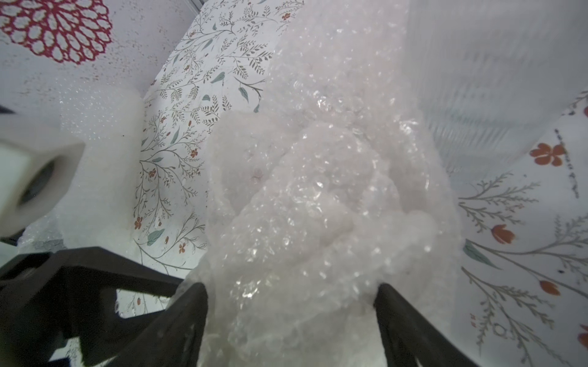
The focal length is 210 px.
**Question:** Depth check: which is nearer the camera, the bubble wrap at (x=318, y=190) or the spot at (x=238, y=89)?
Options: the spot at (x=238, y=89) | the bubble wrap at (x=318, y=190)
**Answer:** the bubble wrap at (x=318, y=190)

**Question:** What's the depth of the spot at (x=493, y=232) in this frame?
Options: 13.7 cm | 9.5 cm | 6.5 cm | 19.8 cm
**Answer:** 13.7 cm

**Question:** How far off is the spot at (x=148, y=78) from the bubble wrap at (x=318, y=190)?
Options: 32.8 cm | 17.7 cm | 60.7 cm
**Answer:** 60.7 cm

